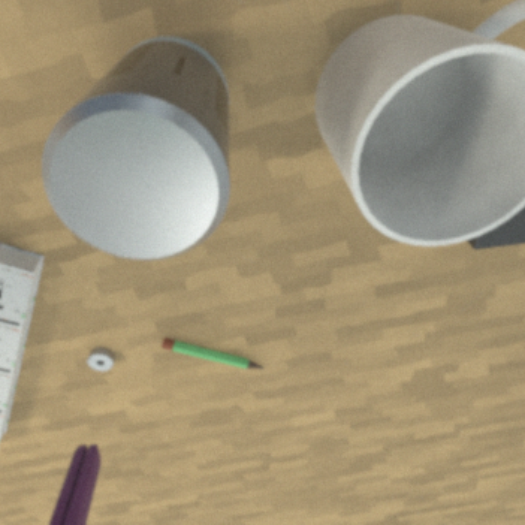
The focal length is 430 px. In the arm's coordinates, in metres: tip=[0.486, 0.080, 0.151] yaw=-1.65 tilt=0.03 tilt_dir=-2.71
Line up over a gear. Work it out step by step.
Gear: at (100, 359)
Spot straight below the gripper: (143, 258)
Offset right in the image ~ -0.077 m
Offset up in the image ~ -0.186 m
Image right, in the arm's axes = (cos(yaw), sin(yaw)) = (cos(-1.65), sin(-1.65)) = (-0.079, -0.997)
Image up, in the arm's axes = (-sin(yaw), cos(yaw)) = (0.997, -0.079)
Move = offset right * image right + offset up * image up = -0.077 * (-0.079, -0.997) + (-0.186) * (0.997, -0.079) = (-0.179, 0.091) m
New position = tip + move = (0.486, 0.080) + (-0.179, 0.091) = (0.307, 0.171) m
Length of the move = sqrt((-0.179)**2 + 0.091**2) = 0.201 m
Lined up to begin with (within 0.02 m)? 0.201 >= 0.02, so no
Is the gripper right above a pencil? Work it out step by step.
Pencil: at (208, 353)
Spot straight below the gripper: (143, 258)
Offset right in the image ~ 0.013 m
Offset up in the image ~ -0.183 m
Image right, in the arm's axes = (cos(yaw), sin(yaw)) = (cos(-1.65), sin(-1.65)) = (-0.079, -0.997)
Image up, in the arm's axes = (-sin(yaw), cos(yaw)) = (0.997, -0.079)
Move = offset right * image right + offset up * image up = 0.013 * (-0.079, -0.997) + (-0.183) * (0.997, -0.079) = (-0.183, 0.001) m
New position = tip + move = (0.486, 0.080) + (-0.183, 0.001) = (0.303, 0.081) m
Length of the move = sqrt((-0.183)**2 + 0.001**2) = 0.183 m
Lined up (within 0.02 m)? 0.183 >= 0.02, so no
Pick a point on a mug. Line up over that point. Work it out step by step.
Mug: at (449, 117)
Spot straight below the gripper: (143, 258)
Offset right in the image ~ 0.168 m
Offset up in the image ~ 0.017 m
Image right, in the arm's axes = (cos(yaw), sin(yaw)) = (cos(-1.65), sin(-1.65)) = (-0.079, -0.997)
Image up, in the arm's axes = (-sin(yaw), cos(yaw)) = (0.997, -0.079)
Move = offset right * image right + offset up * image up = 0.168 * (-0.079, -0.997) + 0.017 * (0.997, -0.079) = (0.004, -0.169) m
New position = tip + move = (0.486, 0.080) + (0.004, -0.169) = (0.490, -0.089) m
Length of the move = sqrt(0.004**2 + (-0.169)**2) = 0.169 m
Lined up to begin with (within 0.02 m)? 0.169 >= 0.02, so no
